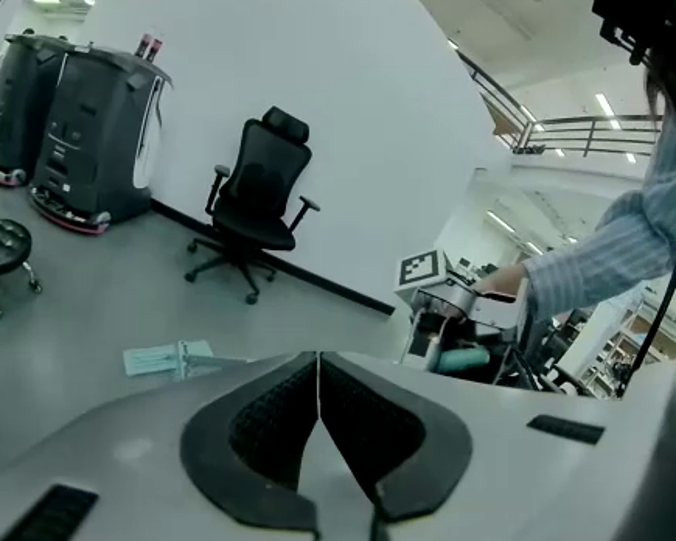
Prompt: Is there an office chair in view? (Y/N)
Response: Y.

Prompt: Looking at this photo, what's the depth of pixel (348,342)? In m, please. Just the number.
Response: 1.62

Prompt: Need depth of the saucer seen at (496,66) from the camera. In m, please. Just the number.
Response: Saucer not visible.

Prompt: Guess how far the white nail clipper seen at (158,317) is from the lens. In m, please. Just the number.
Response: Can't see any white nail clipper.

